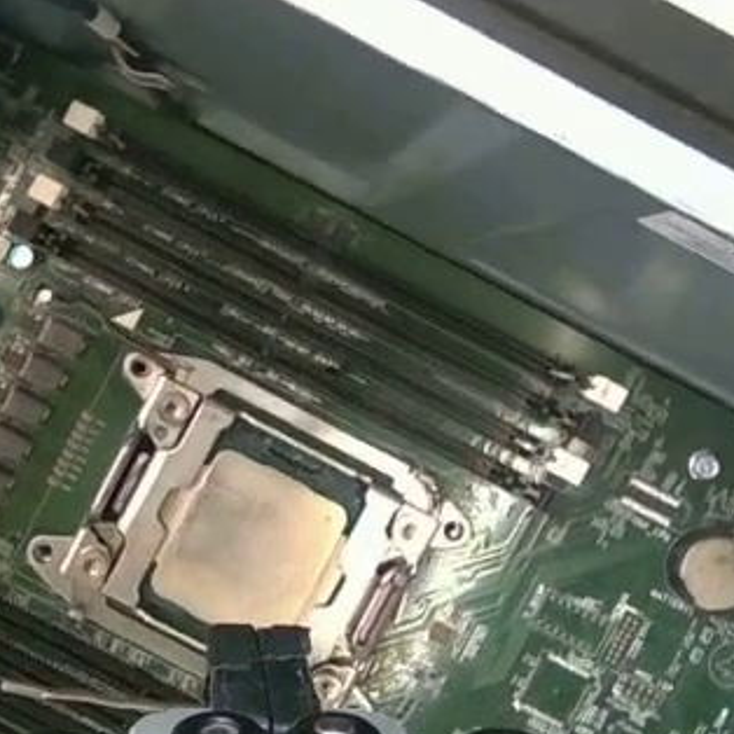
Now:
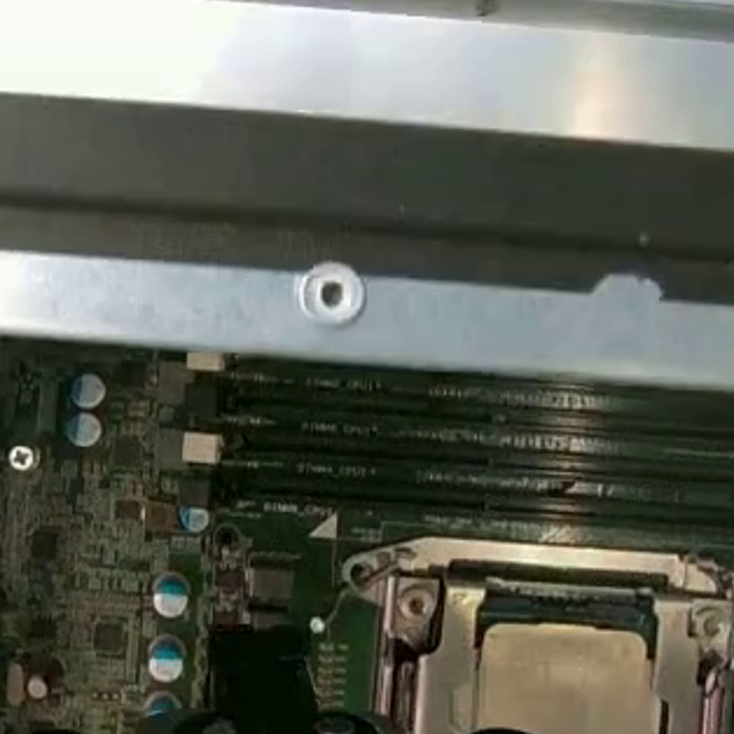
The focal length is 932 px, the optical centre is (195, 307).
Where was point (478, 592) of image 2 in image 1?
[226, 419]
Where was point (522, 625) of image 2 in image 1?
[250, 460]
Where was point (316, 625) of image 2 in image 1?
[85, 393]
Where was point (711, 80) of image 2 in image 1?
hidden
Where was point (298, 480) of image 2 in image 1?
[122, 267]
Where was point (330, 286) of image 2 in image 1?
out of view
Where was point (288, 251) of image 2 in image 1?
moved
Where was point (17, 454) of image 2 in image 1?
out of view
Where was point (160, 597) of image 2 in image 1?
out of view
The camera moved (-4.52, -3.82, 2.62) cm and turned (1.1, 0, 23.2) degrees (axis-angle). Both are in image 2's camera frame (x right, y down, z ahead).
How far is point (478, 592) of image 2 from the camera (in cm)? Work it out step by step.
Same point in image 1: (226, 419)
Lens distortion: small
Without the rotation = (226, 419) rotated by (-1.1, 0, -23.2) degrees = (271, 415)
Shift in x = 271 − 478 = -207 px
Pixels from centre = 271 − 195 = 76 px
Depth = (focal length × move right − pixels from centre × move ahead) ÷ shift = (932 × (-4.52) − 76 × 2.62) ÷ (-207) = (-4212.64 − 199.12) ÷ (-207) = -4411.76 ÷ (-207) = 21.3 cm
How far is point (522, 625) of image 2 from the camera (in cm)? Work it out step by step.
Same point in image 1: (250, 460)
Lens distortion: small
Without the rotation = (250, 460) rotated by (-1.1, 0, -23.2) degrees = (310, 444)
Shift in x = 310 − 522 = -212 px
Pixels from centre = 310 − 195 = 115 px
Depth = (focal length × move right − pixels from centre × move ahead) ÷ shift = (932 × (-4.52) − 115 × 2.62) ÷ (-212) = (-4212.64 − 301.3) ÷ (-212) = -4513.94 ÷ (-212) = 21.3 cm
